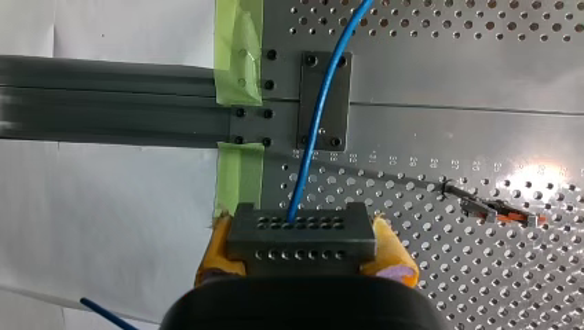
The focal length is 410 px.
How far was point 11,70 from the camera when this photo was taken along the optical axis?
478 mm

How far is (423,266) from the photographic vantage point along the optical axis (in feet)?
1.409

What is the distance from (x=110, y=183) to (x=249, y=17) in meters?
0.239

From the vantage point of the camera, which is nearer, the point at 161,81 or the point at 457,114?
the point at 457,114

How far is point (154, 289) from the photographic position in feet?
1.544

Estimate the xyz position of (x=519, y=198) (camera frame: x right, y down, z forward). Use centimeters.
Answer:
(22.2, 2.2, 40.9)

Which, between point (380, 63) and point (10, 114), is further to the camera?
point (10, 114)

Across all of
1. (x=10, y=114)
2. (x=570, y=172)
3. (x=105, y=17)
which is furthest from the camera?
(x=10, y=114)

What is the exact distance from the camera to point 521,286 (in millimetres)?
415

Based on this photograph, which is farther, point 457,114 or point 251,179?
point 251,179

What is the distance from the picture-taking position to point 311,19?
16.59 inches

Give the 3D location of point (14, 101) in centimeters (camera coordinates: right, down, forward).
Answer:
(-32.5, -8.8, 48.3)

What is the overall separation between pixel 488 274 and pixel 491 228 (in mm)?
47

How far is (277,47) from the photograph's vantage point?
16.87 inches

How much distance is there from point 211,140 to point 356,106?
0.160 metres

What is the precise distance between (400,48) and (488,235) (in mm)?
207

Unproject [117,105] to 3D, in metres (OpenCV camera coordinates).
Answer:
(-0.196, -0.080, 0.464)

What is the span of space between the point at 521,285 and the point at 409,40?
26.8 centimetres

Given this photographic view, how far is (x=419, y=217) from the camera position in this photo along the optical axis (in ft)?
1.393

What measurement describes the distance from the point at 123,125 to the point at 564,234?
47.2 cm

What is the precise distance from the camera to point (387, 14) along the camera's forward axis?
41.1 centimetres

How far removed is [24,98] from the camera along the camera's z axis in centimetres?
48.1

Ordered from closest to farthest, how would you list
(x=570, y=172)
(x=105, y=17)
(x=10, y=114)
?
(x=570, y=172) → (x=105, y=17) → (x=10, y=114)
